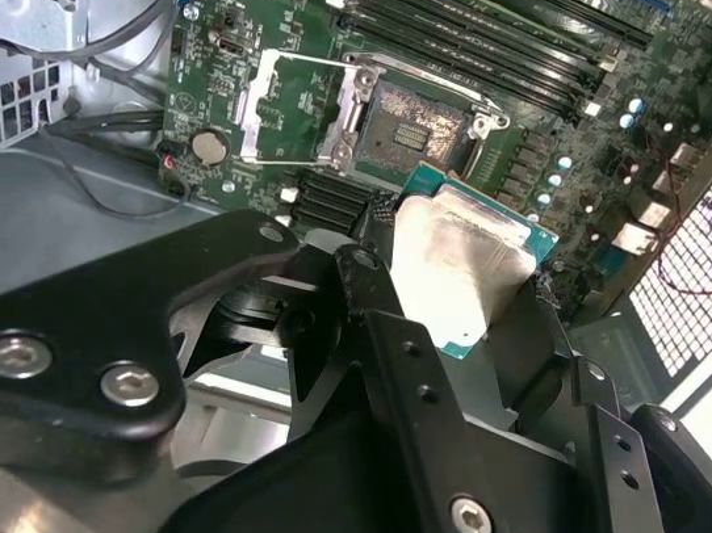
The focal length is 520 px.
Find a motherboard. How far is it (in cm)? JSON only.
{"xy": [549, 92], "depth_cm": 29.6}
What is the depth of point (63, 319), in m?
0.06
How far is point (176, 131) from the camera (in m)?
0.32
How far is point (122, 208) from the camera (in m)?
0.31
